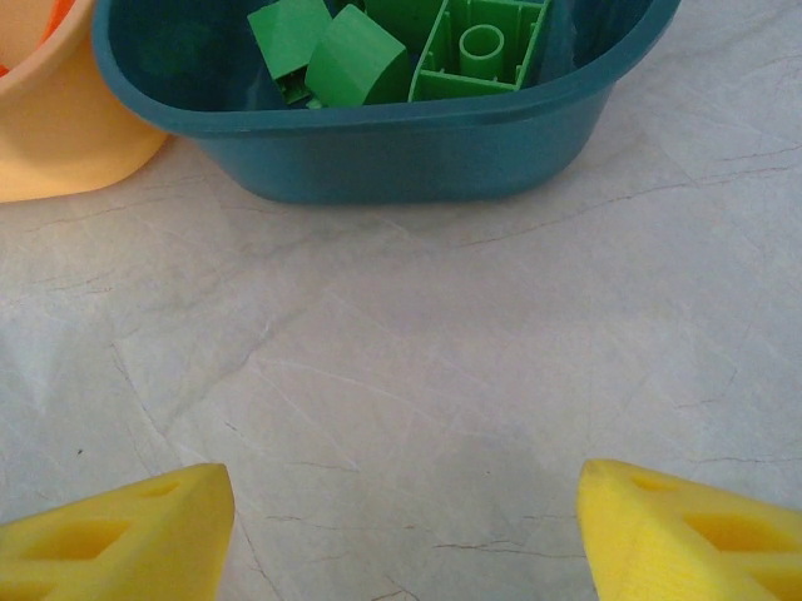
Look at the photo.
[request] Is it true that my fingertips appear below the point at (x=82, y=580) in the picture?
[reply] no
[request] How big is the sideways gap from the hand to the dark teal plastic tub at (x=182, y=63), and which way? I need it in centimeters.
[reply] 7.8 left
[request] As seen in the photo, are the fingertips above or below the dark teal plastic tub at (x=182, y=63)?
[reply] below
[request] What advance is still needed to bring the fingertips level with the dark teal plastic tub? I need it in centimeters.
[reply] 12.5
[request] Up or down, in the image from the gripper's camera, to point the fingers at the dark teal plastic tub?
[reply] up
